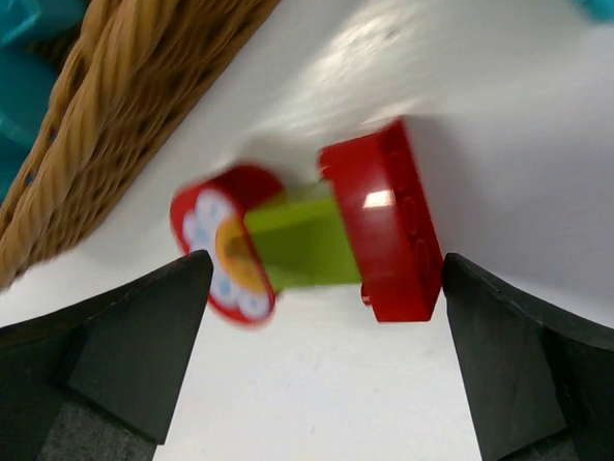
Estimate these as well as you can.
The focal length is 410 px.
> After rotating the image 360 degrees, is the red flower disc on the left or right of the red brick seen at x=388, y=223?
Left.
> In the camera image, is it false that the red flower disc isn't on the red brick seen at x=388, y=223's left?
Yes.
